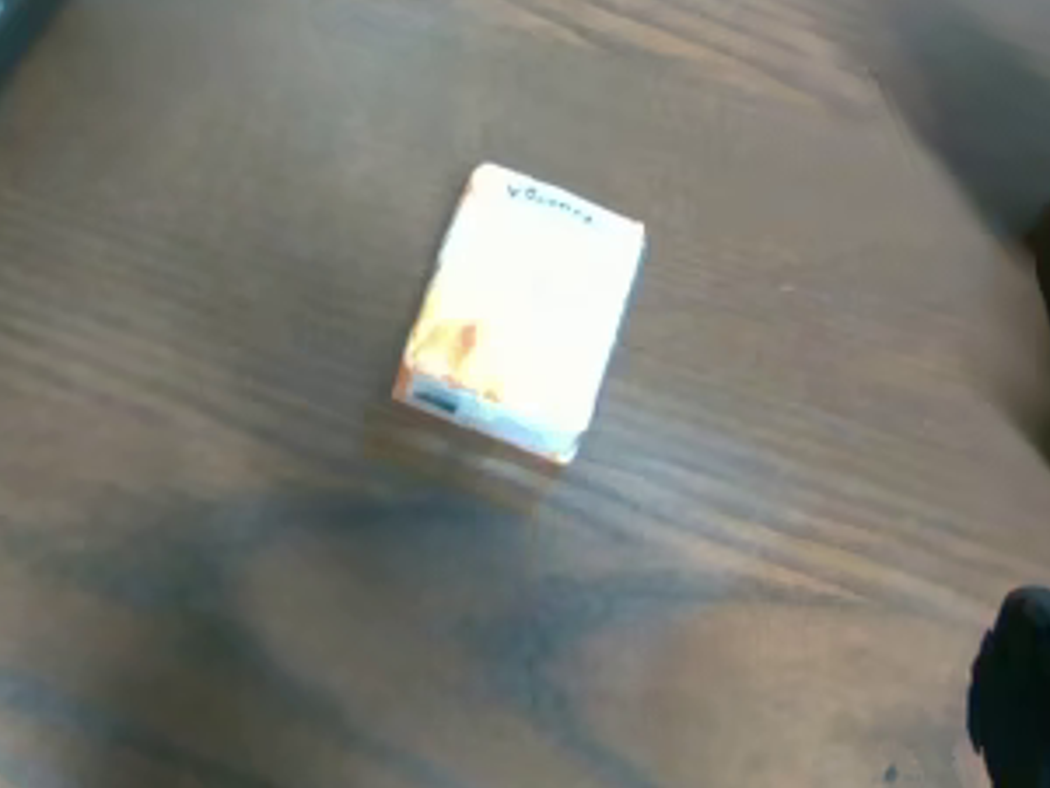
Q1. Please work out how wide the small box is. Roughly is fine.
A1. My estimate is 2 in.

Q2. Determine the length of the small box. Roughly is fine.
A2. 3 in, roughly.

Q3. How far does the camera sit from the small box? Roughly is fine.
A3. Estimated at 12 in.

